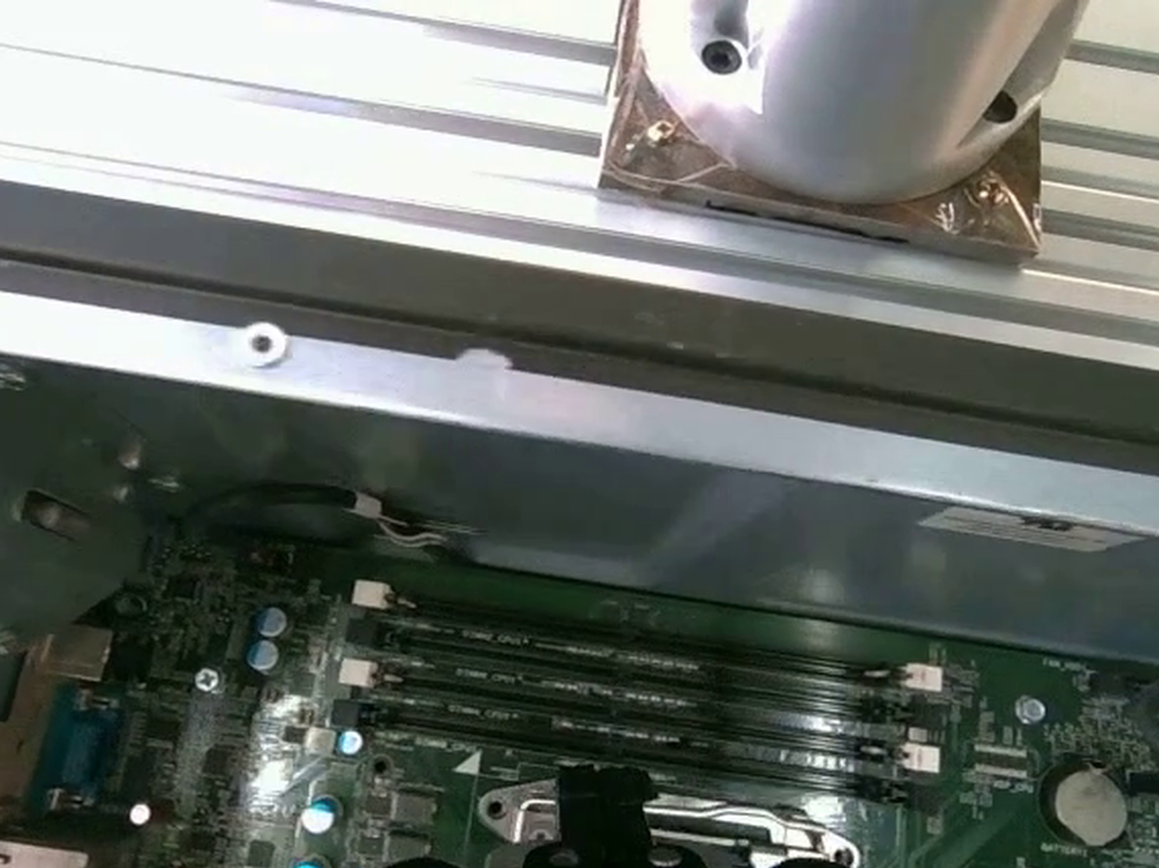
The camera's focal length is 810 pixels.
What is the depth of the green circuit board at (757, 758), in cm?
22.5
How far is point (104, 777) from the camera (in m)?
0.208
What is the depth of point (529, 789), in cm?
21.3
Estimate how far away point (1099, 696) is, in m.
0.231
